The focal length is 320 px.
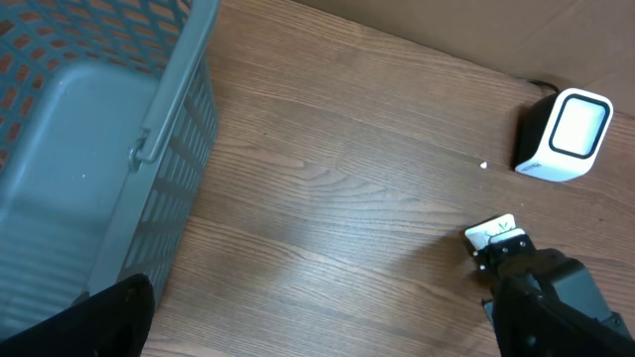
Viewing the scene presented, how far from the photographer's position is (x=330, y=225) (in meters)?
0.480

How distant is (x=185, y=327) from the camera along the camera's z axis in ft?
1.421

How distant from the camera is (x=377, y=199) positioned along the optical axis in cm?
49.6

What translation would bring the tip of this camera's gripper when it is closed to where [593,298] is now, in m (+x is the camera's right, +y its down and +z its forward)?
(0.233, 0.067, 0.174)

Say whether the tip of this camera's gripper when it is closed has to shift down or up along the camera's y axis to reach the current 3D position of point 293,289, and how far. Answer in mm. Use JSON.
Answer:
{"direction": "down", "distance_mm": 123}

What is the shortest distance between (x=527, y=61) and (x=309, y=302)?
1.670 ft

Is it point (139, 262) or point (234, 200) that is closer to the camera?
point (139, 262)

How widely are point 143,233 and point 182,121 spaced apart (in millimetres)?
100

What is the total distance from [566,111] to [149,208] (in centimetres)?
54.9

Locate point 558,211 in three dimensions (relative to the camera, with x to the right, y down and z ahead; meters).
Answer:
(0.399, 0.054, 0.533)

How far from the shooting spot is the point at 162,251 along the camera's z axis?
13.58 inches

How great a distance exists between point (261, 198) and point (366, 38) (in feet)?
1.043

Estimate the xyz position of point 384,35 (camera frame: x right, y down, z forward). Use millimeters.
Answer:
(110, -244, 542)

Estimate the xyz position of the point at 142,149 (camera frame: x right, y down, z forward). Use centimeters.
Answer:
(-10.7, -1.8, 19.4)

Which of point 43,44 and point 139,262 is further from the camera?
point 43,44

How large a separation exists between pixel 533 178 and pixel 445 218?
174mm

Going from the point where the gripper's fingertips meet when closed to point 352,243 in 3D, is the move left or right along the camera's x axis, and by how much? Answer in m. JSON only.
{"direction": "right", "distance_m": 0.051}

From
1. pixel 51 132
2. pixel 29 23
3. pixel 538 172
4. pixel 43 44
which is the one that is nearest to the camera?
pixel 29 23

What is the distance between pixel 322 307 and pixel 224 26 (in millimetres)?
457

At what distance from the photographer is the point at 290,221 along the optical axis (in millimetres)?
473

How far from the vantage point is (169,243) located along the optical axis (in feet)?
1.221

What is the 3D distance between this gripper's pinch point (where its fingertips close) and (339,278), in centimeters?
39.2

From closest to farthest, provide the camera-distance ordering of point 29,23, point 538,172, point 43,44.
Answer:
point 29,23, point 43,44, point 538,172

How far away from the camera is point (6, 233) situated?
1.386 ft

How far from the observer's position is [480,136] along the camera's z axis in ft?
1.756

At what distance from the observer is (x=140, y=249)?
26.3cm

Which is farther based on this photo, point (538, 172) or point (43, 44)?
point (538, 172)
